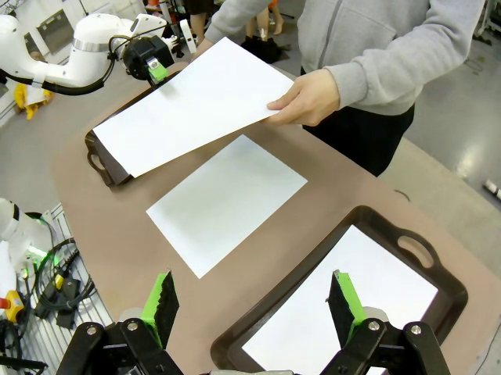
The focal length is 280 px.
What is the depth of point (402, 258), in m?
0.455
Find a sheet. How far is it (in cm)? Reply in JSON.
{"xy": [228, 197], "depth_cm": 59.0}
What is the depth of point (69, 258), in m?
0.652
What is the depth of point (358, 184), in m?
0.559
